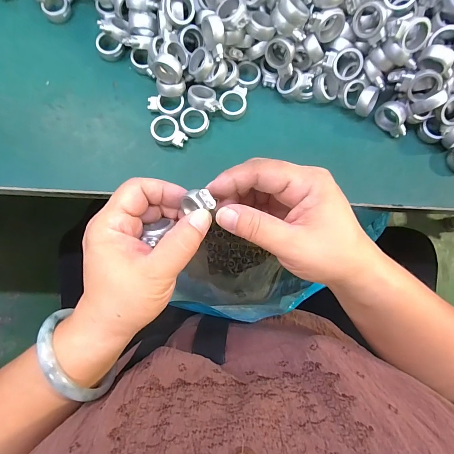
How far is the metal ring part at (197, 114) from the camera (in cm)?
28.0
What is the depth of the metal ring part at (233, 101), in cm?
28.5
